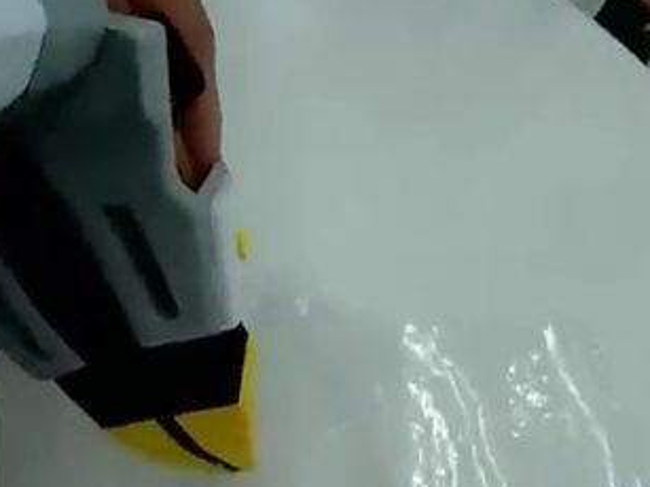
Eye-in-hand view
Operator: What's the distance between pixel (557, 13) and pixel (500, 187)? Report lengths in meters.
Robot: 0.949
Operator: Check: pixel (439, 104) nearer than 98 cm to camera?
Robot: Yes.
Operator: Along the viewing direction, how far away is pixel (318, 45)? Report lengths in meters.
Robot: 0.413
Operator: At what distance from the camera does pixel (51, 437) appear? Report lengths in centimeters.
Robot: 15.4
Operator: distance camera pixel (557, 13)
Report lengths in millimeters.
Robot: 948
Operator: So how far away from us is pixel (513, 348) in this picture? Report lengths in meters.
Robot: 0.240
